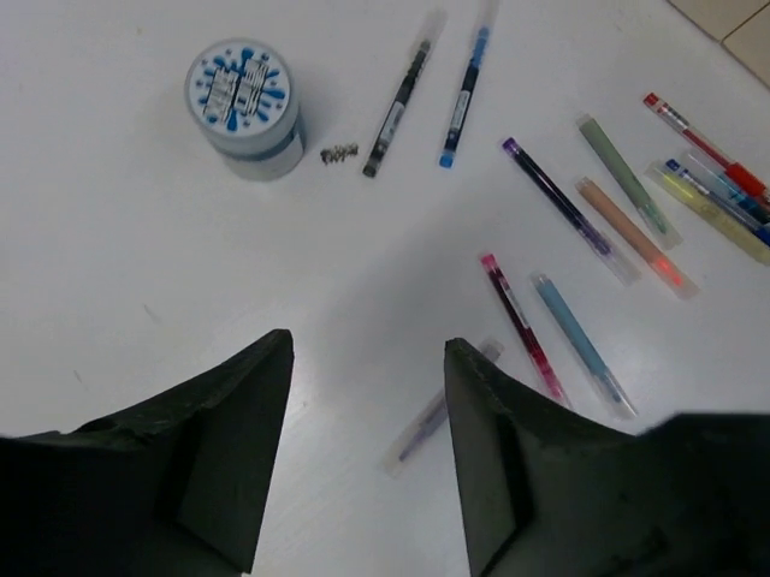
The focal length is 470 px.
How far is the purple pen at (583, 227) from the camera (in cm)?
34.6
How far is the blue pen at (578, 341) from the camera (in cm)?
34.1
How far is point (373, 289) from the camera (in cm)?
33.6
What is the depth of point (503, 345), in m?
0.34
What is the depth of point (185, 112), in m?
0.34
